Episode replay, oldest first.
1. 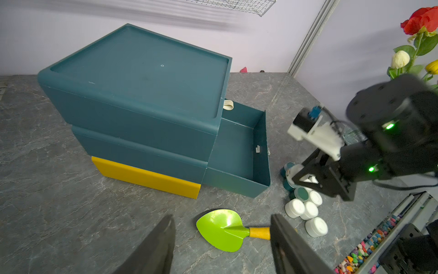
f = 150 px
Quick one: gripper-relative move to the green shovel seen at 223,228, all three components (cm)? right 1, down 22 and forward 14
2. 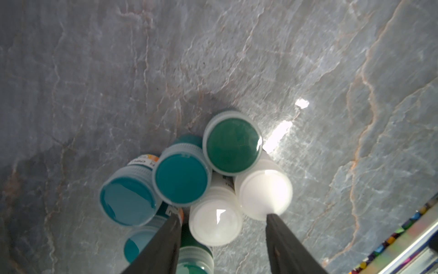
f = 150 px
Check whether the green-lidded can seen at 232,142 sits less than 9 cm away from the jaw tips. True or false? True
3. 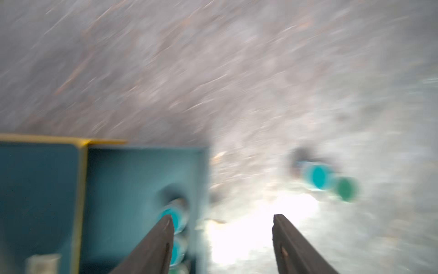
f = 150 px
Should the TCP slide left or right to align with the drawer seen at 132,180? left
